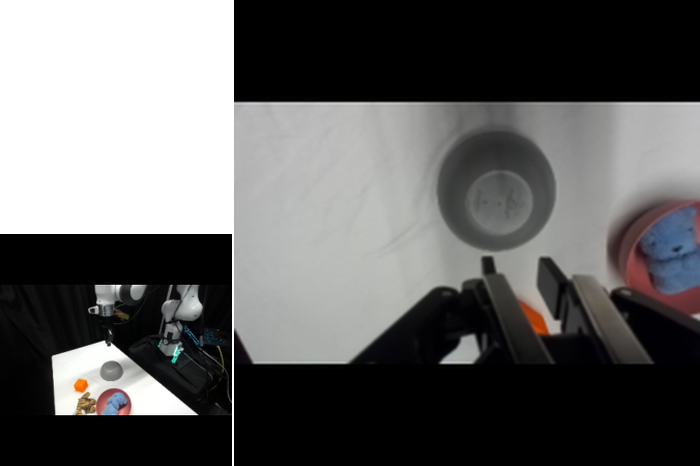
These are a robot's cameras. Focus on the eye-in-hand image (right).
Input: For a two-finger grasp, how wide is the grey bowl at (x=495, y=190)? Answer in a sentence.
Output: The real width of the grey bowl at (x=495, y=190) is roughly 16.1 centimetres.
Input: Let me know the depth of the grey bowl at (x=495, y=190). Answer in a sentence.
Output: The estimated depth of the grey bowl at (x=495, y=190) from the camera is 32.1 centimetres.
